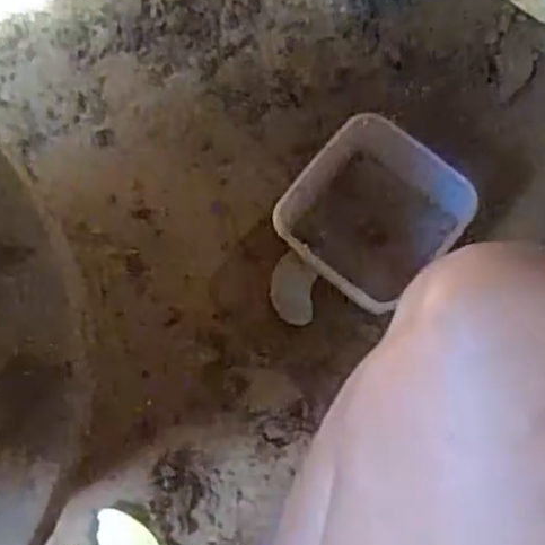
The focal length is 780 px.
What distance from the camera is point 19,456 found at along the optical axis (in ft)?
1.407

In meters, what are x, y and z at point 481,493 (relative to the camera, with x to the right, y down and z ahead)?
(0.087, 0.092, 0.318)

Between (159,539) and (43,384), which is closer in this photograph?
(43,384)

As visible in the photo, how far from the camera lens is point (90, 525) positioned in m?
0.679

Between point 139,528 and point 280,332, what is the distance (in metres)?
0.211

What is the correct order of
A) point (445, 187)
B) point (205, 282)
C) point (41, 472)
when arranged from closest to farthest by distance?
point (41, 472)
point (445, 187)
point (205, 282)

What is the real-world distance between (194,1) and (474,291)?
521mm

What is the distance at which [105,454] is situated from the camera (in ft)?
2.247

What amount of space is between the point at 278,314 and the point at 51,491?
317 millimetres

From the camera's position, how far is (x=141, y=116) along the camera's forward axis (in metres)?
0.740

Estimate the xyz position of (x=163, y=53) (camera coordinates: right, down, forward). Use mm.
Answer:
(-103, -206, 744)

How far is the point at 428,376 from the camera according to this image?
12.95 inches

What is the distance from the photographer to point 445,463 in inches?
12.75

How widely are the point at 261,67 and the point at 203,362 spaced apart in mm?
284

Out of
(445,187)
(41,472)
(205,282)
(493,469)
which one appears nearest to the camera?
(493,469)

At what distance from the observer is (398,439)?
0.334 metres

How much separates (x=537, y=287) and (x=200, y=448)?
436 millimetres

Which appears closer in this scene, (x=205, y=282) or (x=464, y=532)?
(x=464, y=532)

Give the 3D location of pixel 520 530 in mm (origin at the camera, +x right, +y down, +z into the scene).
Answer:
(102, 106, 313)

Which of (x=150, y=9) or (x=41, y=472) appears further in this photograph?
(x=150, y=9)

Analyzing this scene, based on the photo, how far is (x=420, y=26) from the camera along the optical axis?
0.736 metres

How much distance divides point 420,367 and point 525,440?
5.2 centimetres

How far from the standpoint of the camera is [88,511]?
2.236ft
